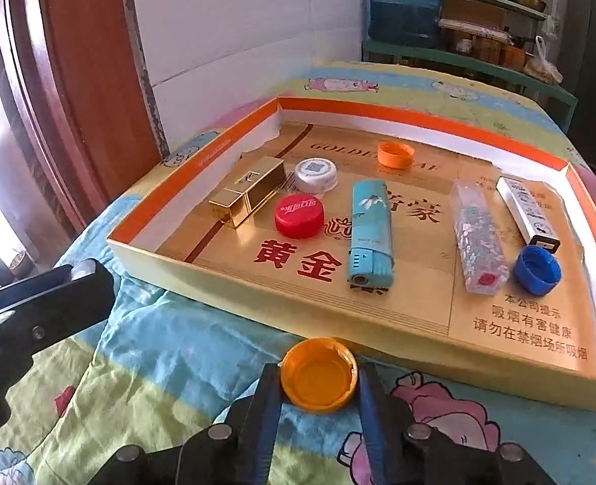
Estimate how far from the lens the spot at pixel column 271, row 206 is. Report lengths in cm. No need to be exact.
21
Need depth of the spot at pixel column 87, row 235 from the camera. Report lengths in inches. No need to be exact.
9
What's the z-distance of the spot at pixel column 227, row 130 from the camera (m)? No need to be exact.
0.24
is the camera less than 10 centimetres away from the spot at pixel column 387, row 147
no
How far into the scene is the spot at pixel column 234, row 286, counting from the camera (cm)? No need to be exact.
12
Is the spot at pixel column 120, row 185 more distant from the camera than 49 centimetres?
no
